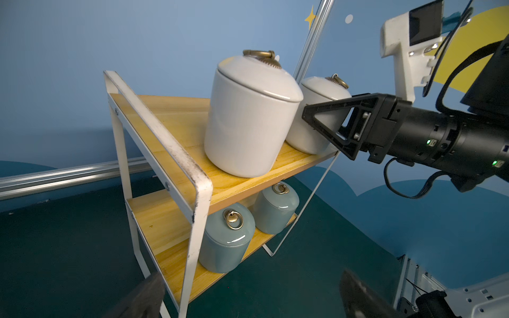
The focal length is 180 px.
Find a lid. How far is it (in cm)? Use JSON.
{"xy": [230, 224], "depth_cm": 22.9}
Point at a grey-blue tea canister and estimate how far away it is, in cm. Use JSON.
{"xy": [276, 203], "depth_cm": 29.9}
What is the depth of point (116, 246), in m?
0.39
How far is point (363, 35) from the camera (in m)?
0.62
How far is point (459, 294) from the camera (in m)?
0.36
